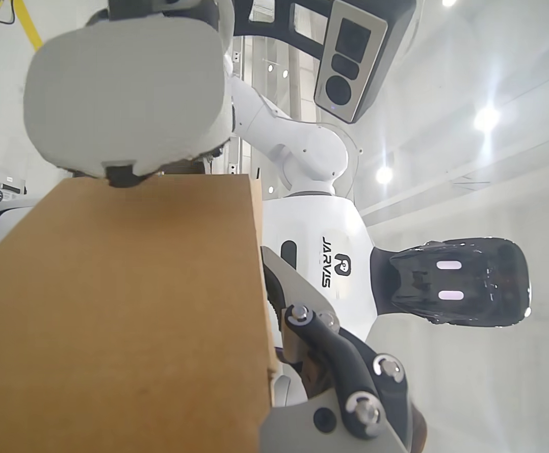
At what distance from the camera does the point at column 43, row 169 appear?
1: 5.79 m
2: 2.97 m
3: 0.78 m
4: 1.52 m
4: 1.52 m

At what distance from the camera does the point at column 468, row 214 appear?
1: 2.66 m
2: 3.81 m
2: 3.81 m

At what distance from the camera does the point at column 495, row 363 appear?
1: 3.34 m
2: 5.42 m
1: 3.34 m

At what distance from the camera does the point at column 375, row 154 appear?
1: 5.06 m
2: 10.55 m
1: 5.06 m

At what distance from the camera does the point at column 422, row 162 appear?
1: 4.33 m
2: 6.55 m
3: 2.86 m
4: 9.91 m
1: 4.33 m

